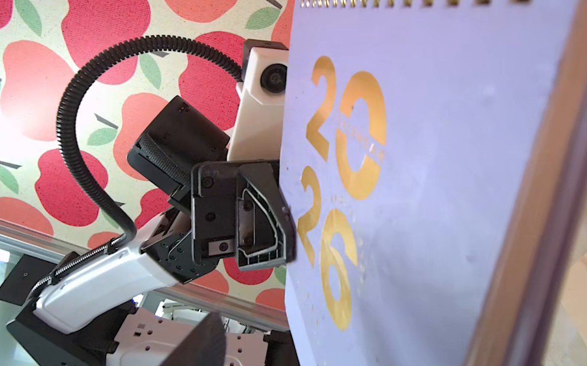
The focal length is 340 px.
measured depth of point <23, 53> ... 66.9 centimeters
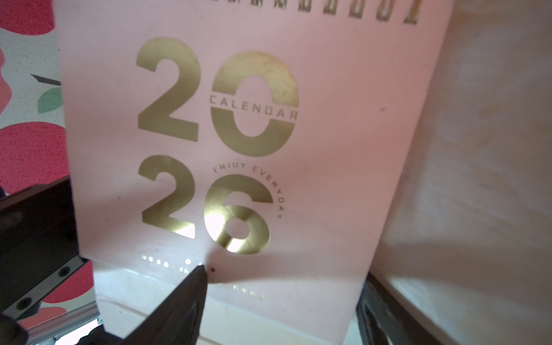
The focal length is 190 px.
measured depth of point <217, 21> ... 6.6 centimeters
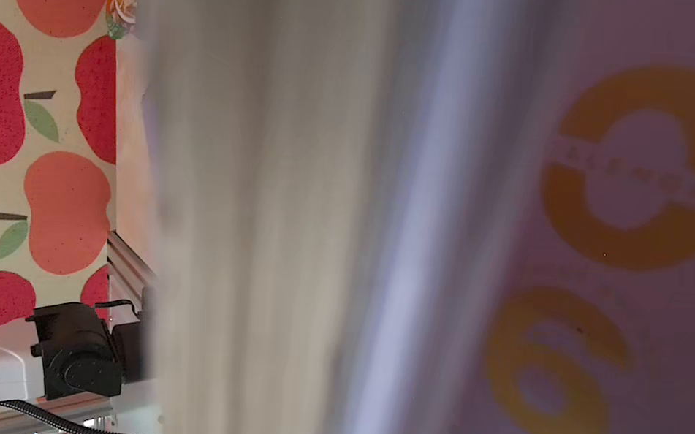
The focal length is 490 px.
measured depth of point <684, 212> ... 18.0 centimeters
